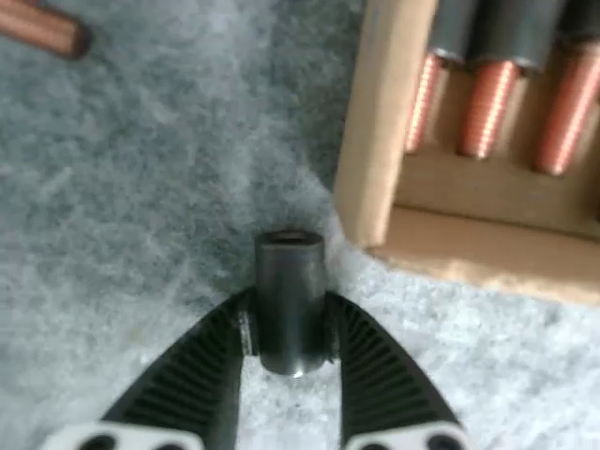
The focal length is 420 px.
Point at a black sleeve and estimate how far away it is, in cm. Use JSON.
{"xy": [292, 280], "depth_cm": 9.3}
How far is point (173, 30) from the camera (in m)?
0.087
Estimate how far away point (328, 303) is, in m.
0.102
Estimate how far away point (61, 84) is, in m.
0.090
